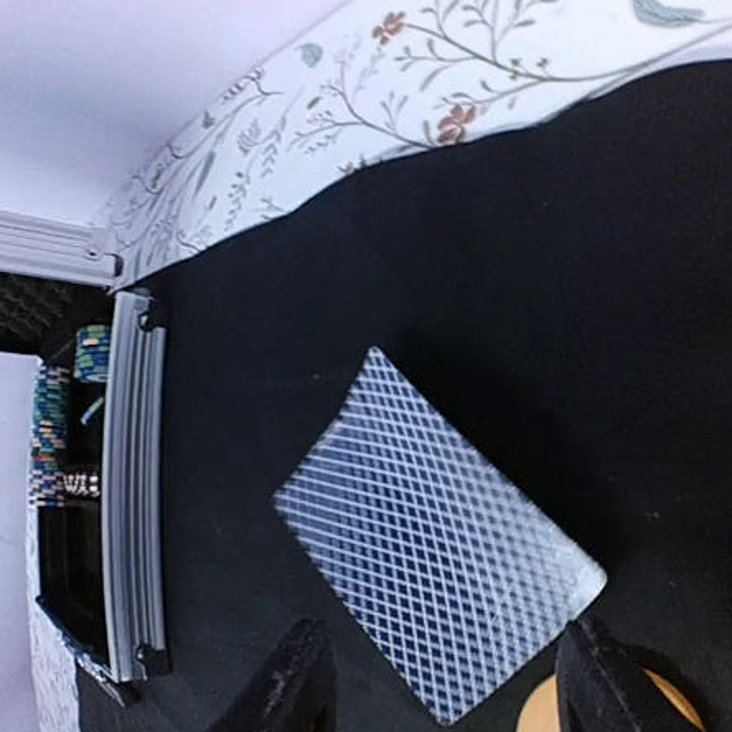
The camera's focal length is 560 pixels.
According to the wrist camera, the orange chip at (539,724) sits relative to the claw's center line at 1.6 inches down.
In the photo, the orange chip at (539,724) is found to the right of the gripper.
